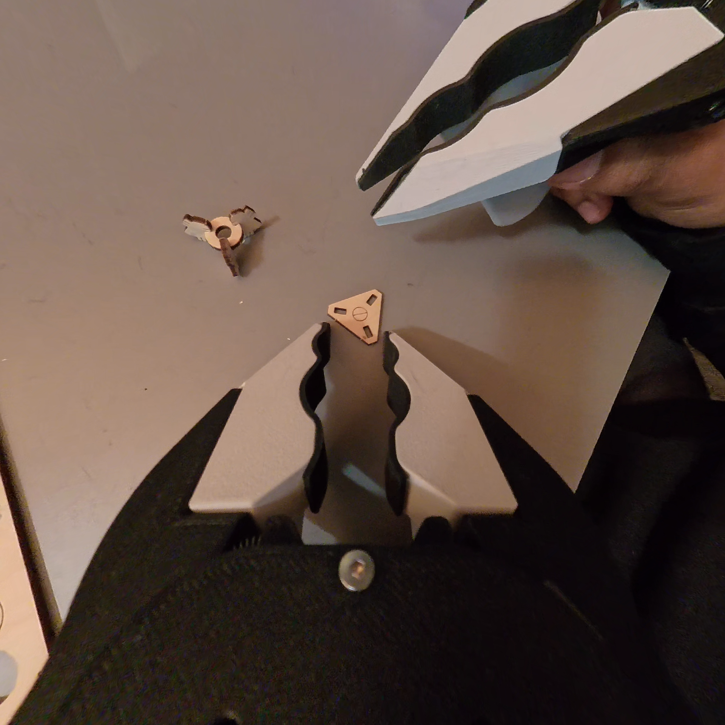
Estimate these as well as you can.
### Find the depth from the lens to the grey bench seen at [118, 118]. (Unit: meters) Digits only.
0.163

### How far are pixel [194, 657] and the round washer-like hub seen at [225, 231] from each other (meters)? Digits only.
0.157

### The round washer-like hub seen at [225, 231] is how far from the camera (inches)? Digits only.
5.9

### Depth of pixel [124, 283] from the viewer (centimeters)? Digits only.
14.5

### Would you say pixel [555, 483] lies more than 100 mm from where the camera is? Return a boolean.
false

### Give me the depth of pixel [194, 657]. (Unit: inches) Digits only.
1.6

